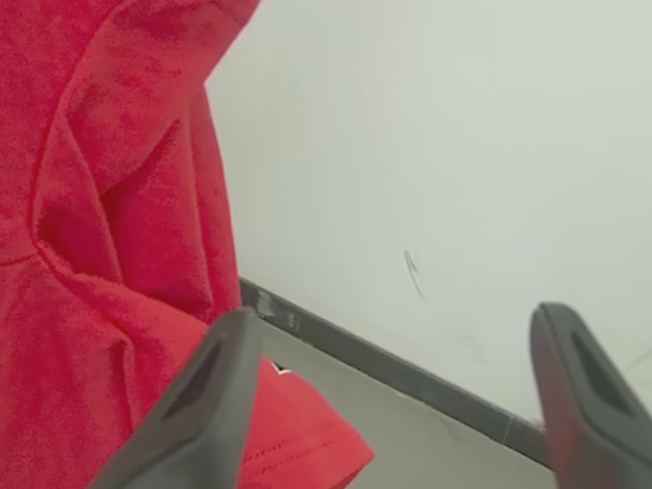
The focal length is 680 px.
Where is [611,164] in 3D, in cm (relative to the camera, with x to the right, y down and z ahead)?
(26.6, -7.4, 64.1)

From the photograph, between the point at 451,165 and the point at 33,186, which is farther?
the point at 451,165

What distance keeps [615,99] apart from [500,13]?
13.2cm

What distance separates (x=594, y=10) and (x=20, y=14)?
56.1 centimetres

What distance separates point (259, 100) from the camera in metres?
0.862

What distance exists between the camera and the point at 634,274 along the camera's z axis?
66.0 centimetres

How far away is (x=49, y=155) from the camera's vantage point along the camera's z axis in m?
0.161

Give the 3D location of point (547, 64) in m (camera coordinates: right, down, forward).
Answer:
(0.203, -0.163, 0.647)

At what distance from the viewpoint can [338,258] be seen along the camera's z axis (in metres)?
0.876

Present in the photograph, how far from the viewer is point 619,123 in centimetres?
62.5

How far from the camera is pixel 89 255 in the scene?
169 mm

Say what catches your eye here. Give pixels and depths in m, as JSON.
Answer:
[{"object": "red garment", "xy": [29, 222], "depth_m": 0.161}]

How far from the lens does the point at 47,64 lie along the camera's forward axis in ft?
0.524

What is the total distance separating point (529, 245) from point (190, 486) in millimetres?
675

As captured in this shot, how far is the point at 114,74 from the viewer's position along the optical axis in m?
0.167

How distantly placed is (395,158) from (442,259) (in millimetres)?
125

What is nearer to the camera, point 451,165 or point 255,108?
point 451,165

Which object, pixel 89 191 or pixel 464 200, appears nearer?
pixel 89 191
